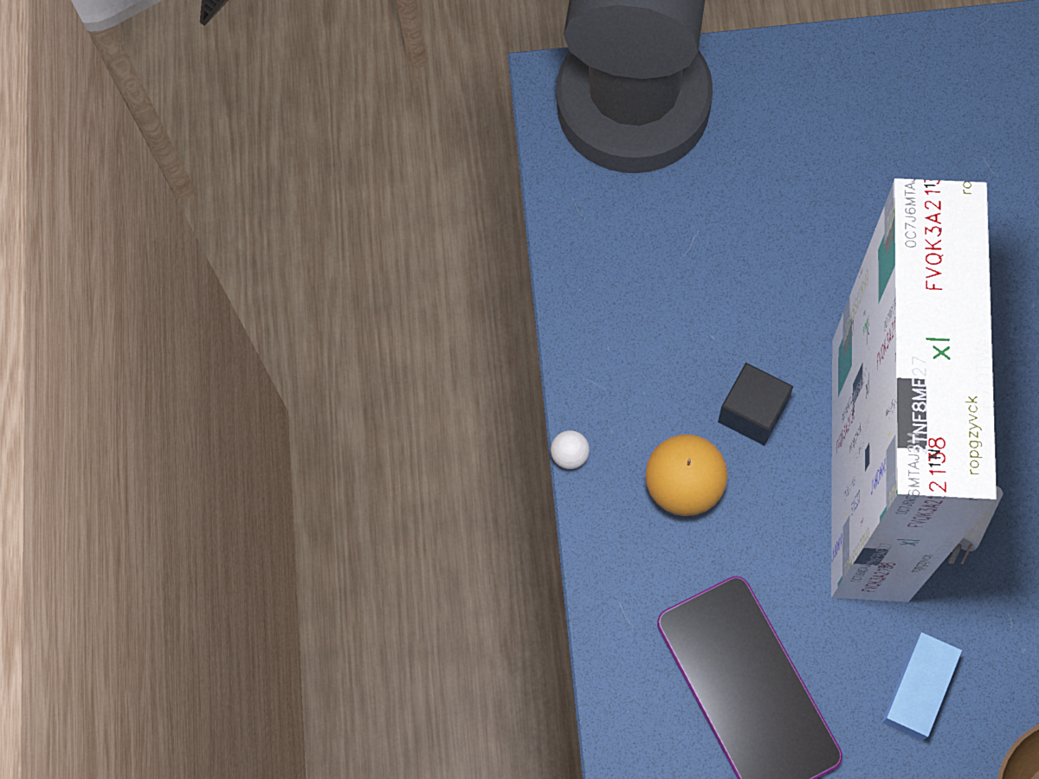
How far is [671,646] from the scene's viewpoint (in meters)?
1.190

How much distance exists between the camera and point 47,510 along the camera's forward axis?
3.508ft

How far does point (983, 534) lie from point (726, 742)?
0.791ft

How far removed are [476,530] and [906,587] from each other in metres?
1.011

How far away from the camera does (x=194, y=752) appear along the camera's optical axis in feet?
4.670

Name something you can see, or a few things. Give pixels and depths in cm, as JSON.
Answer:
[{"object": "box", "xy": [913, 393], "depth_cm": 96.5}, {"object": "block", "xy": [921, 686], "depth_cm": 116.0}]

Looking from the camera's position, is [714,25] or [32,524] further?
[714,25]

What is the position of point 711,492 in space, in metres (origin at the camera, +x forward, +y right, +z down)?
(1.190, 0.139, 0.075)

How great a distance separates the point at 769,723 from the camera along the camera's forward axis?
116.9cm

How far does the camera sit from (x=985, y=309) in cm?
98.1

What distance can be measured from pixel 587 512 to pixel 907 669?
0.257 meters

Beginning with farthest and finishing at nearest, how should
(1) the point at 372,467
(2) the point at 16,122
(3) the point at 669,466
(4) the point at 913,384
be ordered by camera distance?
(1) the point at 372,467
(3) the point at 669,466
(2) the point at 16,122
(4) the point at 913,384

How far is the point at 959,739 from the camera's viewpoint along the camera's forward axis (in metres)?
1.168

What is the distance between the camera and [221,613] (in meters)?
1.600

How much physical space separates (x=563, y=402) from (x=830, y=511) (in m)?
0.218

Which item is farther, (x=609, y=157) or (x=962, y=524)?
(x=609, y=157)

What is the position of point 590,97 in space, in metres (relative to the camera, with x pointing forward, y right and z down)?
(1.311, 0.057, -0.233)

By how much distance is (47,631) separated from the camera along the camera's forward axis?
1.043 m
